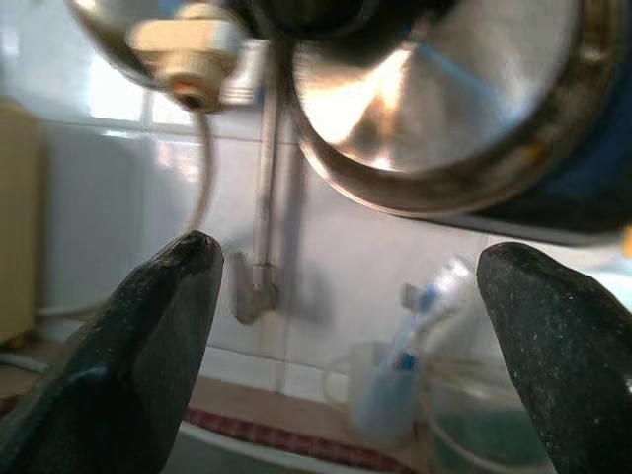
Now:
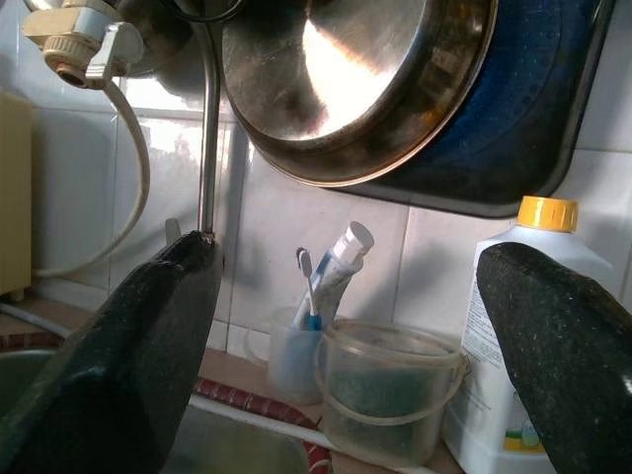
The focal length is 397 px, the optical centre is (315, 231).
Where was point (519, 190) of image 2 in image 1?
[617, 221]
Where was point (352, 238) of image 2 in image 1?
[464, 274]
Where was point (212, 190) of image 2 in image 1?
[274, 218]
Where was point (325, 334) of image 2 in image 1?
[432, 375]
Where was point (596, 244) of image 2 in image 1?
out of view
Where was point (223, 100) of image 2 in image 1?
[284, 121]
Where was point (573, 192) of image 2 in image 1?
out of view
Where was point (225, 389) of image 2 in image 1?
[305, 439]
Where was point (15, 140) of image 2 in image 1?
[22, 159]
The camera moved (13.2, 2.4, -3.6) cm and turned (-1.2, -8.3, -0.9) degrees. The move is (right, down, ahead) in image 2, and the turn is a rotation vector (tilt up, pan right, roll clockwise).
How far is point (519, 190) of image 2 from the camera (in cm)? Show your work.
Same point in image 1: (617, 221)
Lens distortion: small
Corrected for the turn = (617, 221) rotated by (1.2, 8.3, 0.9) degrees = (720, 217)
Parallax in x = 720 - 519 = 201 px
Pixels from centre = 720 - 315 = 405 px
Depth = (focal length * move right - pixels from centre * move ahead) / parallax = (397 * 13.2 - 405 * (-3.6)) / 201 = (5240.4 - (-1458)) / 201 = 6698.4 / 201 = 33.3 cm
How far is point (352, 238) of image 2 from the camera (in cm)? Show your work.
Same point in image 1: (464, 274)
Lens distortion: small
Corrected for the turn = (464, 274) rotated by (1.2, 8.3, 0.9) degrees = (533, 271)
Parallax in x = 533 - 352 = 181 px
Pixels from centre = 533 - 315 = 218 px
Depth = (focal length * move right - pixels from centre * move ahead) / parallax = (397 * 13.2 - 218 * (-3.6)) / 181 = (5240.4 - (-784.8)) / 181 = 6025.2 / 181 = 33.3 cm
